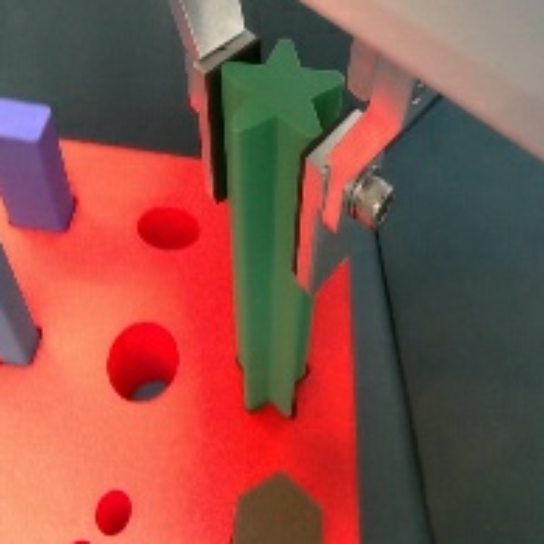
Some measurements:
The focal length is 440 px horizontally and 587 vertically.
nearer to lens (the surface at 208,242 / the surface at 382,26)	surface at 382,26
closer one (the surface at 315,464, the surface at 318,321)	surface at 315,464
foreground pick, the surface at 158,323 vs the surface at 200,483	surface at 200,483
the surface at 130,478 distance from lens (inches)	7
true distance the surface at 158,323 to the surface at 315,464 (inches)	4
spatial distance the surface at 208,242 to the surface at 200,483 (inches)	4
